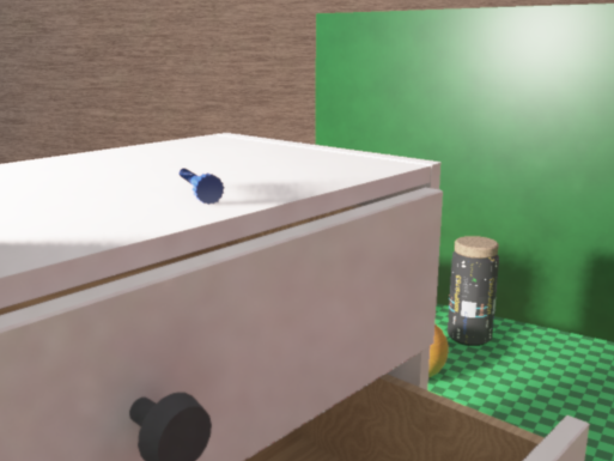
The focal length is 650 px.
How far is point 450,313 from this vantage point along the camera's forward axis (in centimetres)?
94.8

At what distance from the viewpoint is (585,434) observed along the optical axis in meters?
0.356

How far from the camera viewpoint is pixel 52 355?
0.706ft

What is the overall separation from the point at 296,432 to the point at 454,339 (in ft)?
1.635

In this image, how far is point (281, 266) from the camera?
0.962ft

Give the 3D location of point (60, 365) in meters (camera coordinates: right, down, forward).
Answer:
(-0.083, 0.046, 0.218)

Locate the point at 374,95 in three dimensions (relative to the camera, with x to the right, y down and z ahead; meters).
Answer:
(0.141, -0.285, 1.380)

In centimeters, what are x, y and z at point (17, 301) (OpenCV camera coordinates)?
(-9.7, 2.4, 21.5)

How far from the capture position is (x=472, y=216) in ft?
4.366

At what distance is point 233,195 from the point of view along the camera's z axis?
0.320m

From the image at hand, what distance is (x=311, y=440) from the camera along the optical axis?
1.634ft

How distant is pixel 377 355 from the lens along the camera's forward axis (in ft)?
1.207

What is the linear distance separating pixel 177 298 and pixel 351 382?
137 millimetres

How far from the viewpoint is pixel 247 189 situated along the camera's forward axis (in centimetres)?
33.2

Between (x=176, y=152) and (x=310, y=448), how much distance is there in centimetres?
24.2
